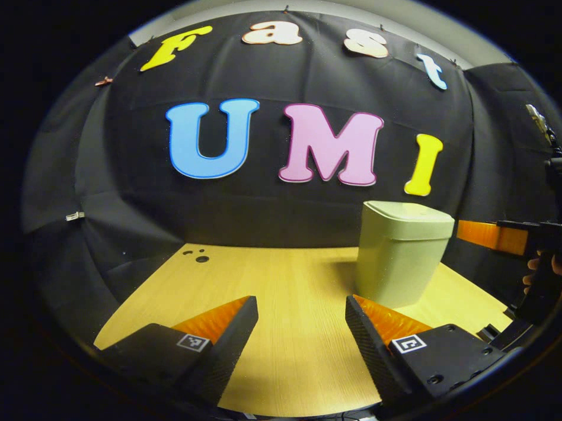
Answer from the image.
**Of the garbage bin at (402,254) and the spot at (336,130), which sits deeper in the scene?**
The spot at (336,130)

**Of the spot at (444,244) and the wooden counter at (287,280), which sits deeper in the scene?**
The wooden counter at (287,280)

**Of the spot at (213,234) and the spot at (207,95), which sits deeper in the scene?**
The spot at (213,234)

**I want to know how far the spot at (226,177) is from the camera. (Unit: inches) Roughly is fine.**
25 inches

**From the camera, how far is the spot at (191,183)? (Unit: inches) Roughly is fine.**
25 inches

